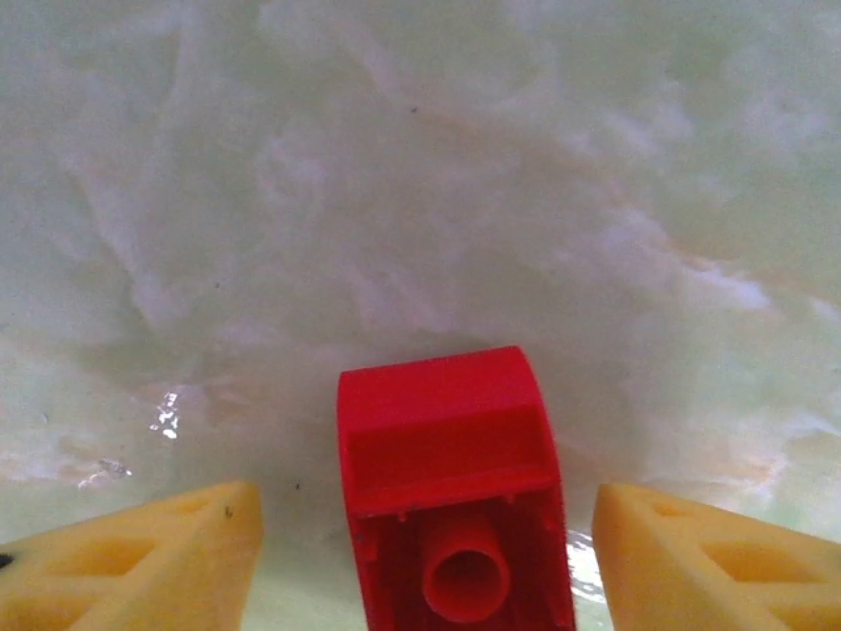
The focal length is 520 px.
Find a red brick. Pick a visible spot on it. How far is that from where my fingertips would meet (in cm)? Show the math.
Where the fingertips would meet: at (426, 476), depth ~ 9.5 cm
Red brick: at (447, 475), depth ~ 7.7 cm
Ahead = object depth - fingertip depth = 7.7 - 9.5 = -1.8 cm
Right of the fingertips ~ 0.3 cm
Down from the fingertips ~ -0.6 cm
Distance = sqrt(ahead**2 + right**2 + down**2) = sqrt((-1.8)**2 + 0.3**2 + (-0.6)**2) = 1.9 cm
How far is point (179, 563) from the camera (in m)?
0.066
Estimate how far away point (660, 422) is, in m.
0.099
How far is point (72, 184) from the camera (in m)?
0.088
